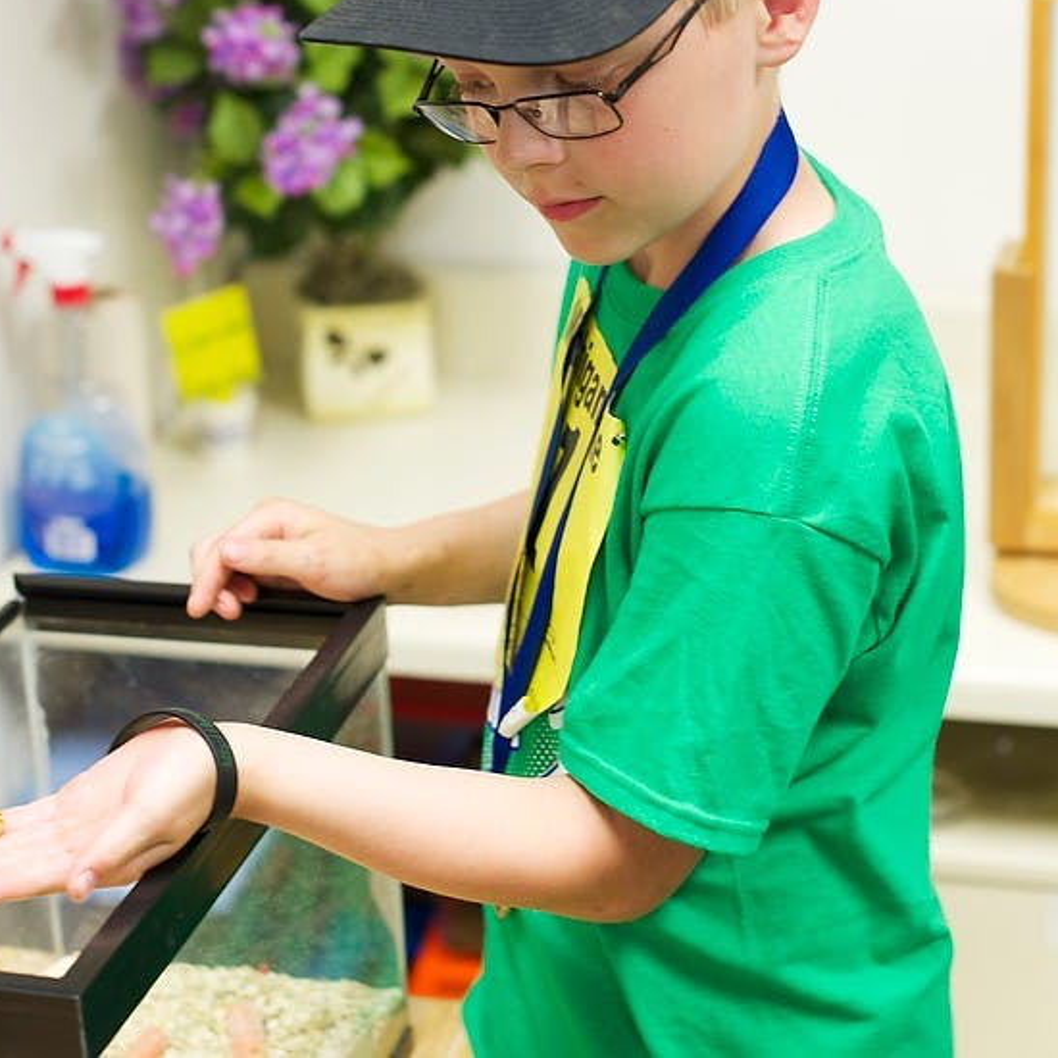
[request] length the spray bottle at <75, 433> please
I need it in m. Digits only.
[reply] 0.27
[request] In the real world, how wide is the spray bottle at <75, 433> (m)? Digits only.
[reply] 0.08
[request] Need the closer of the spray bottle at <75, 433> and the eyeglasses at <554, 106> to the camera.
[reply] eyeglasses
